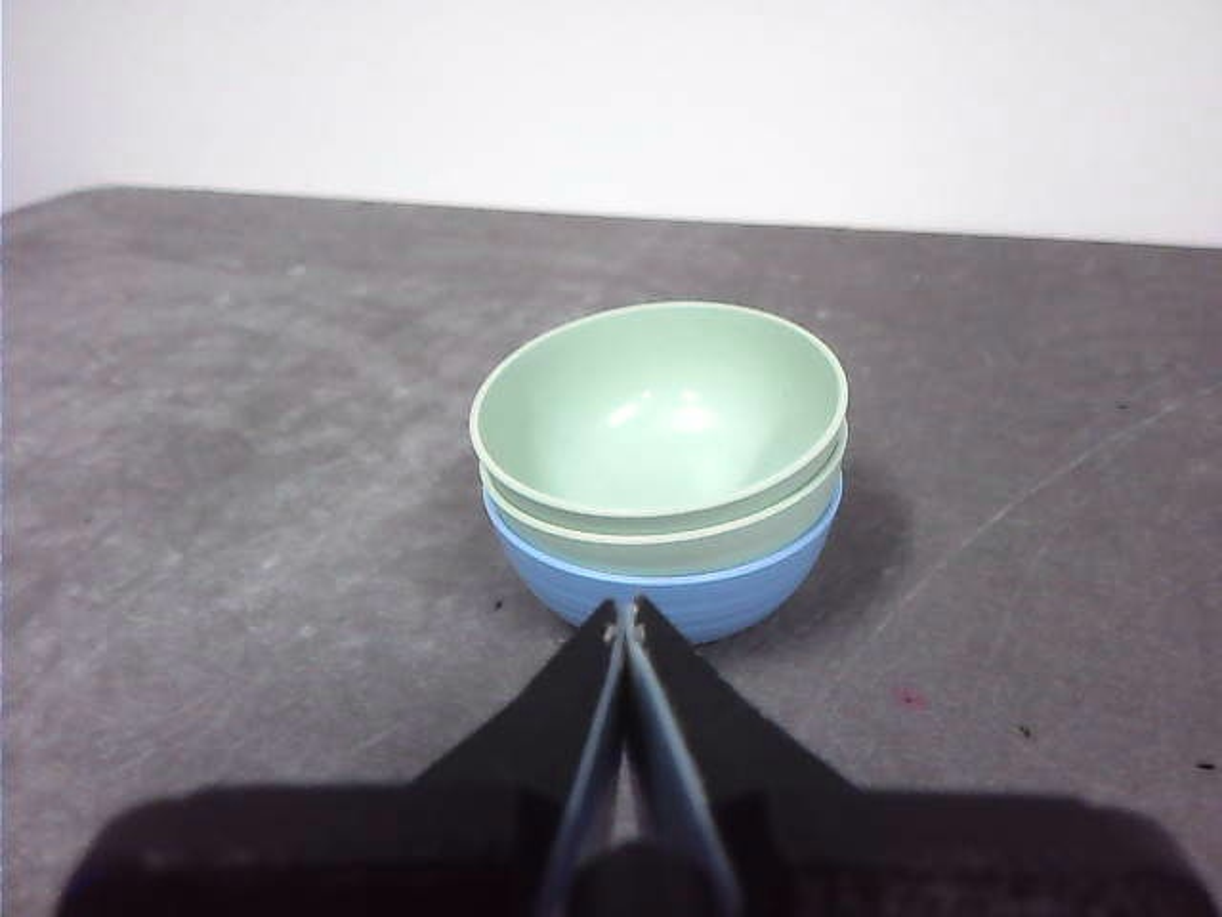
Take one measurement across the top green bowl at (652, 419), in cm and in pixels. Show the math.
True size ≈ 12.9 cm
Opposite edges: (472, 436), (847, 399)
Apparent size = √((847 − 472)² + (436 − 399)²) = 377 px
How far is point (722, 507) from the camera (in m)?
0.264
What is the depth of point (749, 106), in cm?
69.3
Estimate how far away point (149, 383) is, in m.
0.534
